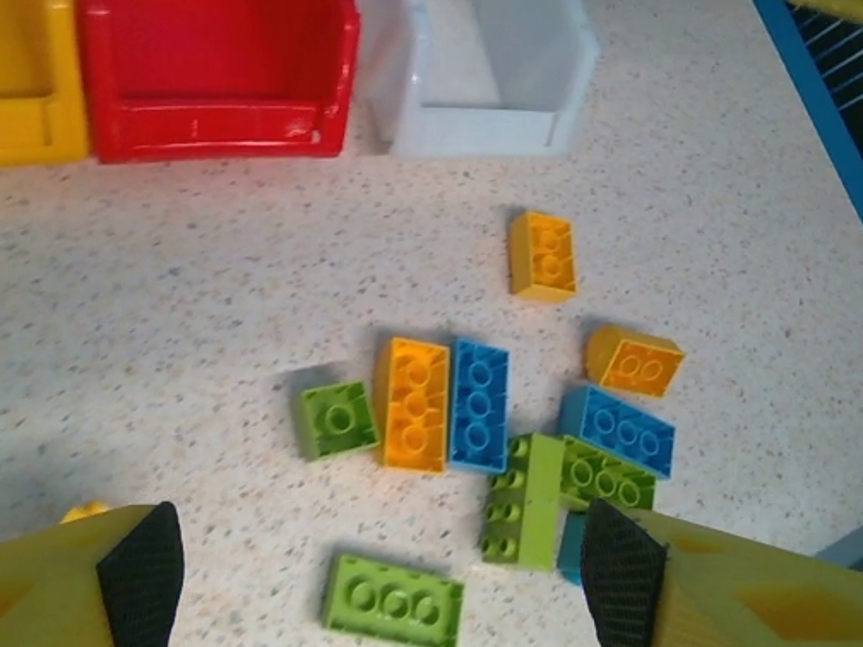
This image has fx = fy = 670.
For alignment with the flat green brick, how should the TCP move sideways and vertically in the tool frame? Right: 4 millimetres; down: 187 millimetres
Along the gripper's forward direction, how far do the fingertips have left to the flat green brick? ~139 millimetres
